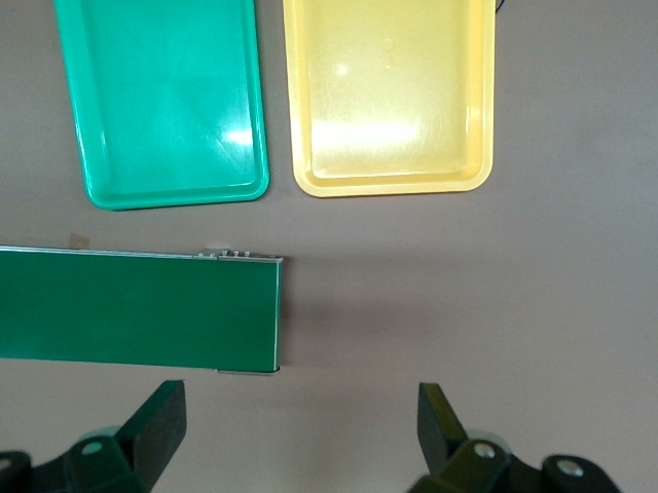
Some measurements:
What's the camera's distance to the table at 298,430?
I'd say 62 centimetres.
What's the camera's distance to the surface at 305,143?
I'd say 54 centimetres.
What's the camera's distance to the surface at 525,403?
I'd say 61 centimetres.
What's the camera's distance to the surface at 271,111?
I'd say 54 centimetres.
